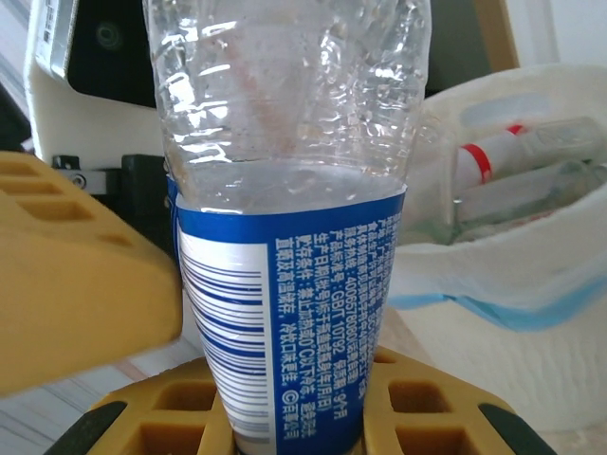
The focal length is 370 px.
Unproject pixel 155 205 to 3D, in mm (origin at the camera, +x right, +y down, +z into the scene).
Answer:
(-59, -8, 150)

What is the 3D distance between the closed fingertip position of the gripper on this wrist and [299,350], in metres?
0.047

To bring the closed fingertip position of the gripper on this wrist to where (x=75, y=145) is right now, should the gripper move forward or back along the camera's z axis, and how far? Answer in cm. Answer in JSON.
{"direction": "forward", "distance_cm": 5.6}

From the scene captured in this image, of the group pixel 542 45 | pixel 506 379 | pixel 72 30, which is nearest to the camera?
pixel 72 30

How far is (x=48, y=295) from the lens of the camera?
6.0 centimetres

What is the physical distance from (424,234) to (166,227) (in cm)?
24.8

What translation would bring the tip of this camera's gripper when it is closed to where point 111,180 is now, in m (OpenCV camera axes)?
(-0.076, -0.052, 0.053)

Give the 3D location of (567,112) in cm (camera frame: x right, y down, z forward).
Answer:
(25.4, -10.8, 35.3)

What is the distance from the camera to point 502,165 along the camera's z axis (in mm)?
398

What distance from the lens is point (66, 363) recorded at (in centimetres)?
6.4

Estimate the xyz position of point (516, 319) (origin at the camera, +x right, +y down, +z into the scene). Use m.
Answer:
(0.141, 0.062, 0.244)

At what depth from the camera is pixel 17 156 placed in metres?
0.088

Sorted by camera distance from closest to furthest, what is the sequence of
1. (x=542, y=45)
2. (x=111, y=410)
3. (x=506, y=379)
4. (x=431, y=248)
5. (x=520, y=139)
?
1. (x=111, y=410)
2. (x=431, y=248)
3. (x=506, y=379)
4. (x=520, y=139)
5. (x=542, y=45)

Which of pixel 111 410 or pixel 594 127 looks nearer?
pixel 111 410

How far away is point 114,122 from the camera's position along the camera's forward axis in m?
0.154

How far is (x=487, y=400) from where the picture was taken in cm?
6.3

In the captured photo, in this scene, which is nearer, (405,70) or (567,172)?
(405,70)

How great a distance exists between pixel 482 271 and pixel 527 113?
0.823 feet

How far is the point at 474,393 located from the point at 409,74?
2.23 inches

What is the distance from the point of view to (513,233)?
22.1 cm

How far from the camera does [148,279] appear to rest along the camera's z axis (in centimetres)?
6.6

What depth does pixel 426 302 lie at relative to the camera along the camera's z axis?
0.282 metres

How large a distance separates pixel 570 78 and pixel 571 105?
0.081ft

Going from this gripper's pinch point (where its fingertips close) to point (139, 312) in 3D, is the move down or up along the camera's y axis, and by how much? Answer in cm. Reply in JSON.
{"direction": "up", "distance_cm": 1.8}

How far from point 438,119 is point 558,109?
11.3cm

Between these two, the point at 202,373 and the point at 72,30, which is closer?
the point at 202,373
